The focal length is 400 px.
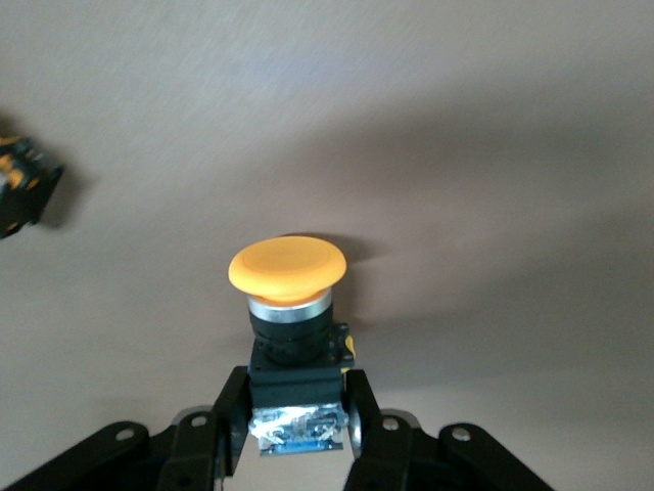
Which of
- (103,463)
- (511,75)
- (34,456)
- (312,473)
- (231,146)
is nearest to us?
(103,463)

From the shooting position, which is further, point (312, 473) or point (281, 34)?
point (312, 473)

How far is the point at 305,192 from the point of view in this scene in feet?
0.489

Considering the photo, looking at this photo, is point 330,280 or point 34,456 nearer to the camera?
point 330,280

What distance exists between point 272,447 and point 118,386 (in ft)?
0.319

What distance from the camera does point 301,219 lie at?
153 millimetres

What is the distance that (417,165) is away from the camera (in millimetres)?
139

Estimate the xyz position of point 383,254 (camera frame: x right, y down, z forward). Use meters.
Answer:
(0.021, 0.003, 0.153)

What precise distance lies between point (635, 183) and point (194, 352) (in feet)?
0.613

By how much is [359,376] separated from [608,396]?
0.106 metres

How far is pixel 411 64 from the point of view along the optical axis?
0.129 metres

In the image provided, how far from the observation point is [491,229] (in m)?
0.143

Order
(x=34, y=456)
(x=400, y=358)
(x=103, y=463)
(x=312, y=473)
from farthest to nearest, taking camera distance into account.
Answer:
(x=34, y=456) → (x=312, y=473) → (x=400, y=358) → (x=103, y=463)

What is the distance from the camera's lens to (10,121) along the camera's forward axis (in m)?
0.155

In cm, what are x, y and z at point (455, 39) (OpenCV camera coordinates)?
(4.0, -6.6, 12.5)

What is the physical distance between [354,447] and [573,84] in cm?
13.5

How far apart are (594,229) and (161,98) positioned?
0.163m

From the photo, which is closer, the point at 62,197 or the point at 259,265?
the point at 259,265

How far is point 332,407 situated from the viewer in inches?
5.62

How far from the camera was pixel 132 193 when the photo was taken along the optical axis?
15.9 centimetres

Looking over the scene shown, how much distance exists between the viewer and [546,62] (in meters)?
0.123

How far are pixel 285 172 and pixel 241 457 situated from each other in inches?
5.94

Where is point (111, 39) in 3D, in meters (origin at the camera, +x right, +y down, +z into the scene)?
(-0.077, -0.074, 0.139)
